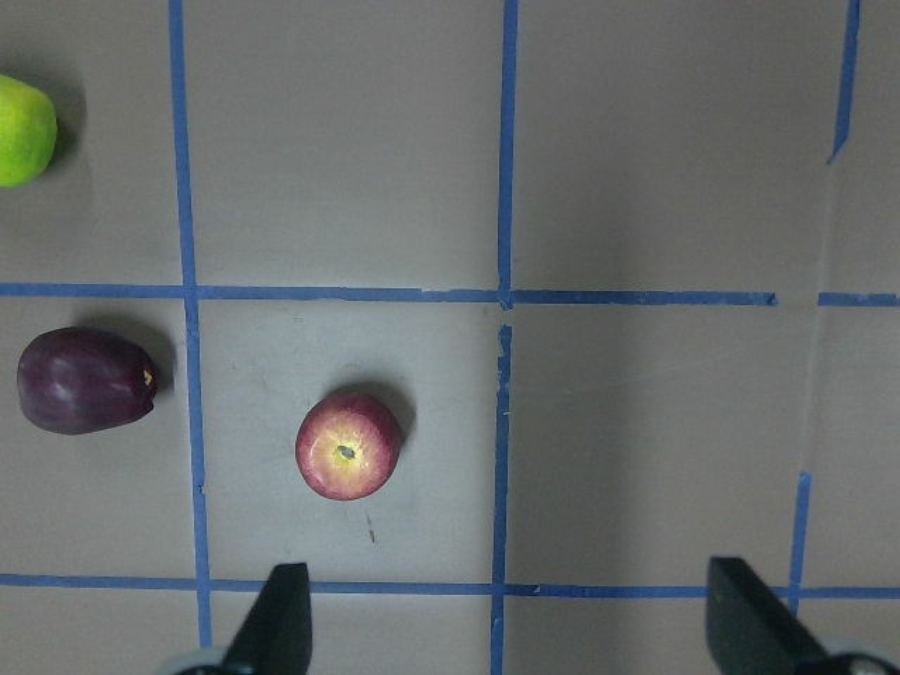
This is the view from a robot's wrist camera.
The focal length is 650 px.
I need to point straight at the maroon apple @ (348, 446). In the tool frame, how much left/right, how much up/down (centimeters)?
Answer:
The gripper should go 8.8 cm to the left and 4.9 cm down.
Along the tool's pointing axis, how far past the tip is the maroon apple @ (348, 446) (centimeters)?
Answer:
Around 28.8 cm forward.
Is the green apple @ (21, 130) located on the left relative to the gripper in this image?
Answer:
Yes
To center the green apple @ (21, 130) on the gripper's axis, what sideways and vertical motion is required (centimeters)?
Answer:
Aligning the claw with the green apple @ (21, 130) in the gripper frame takes 29.6 cm to the left and 16.4 cm up.
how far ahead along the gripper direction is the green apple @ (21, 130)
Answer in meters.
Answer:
I'd say 0.281 m.
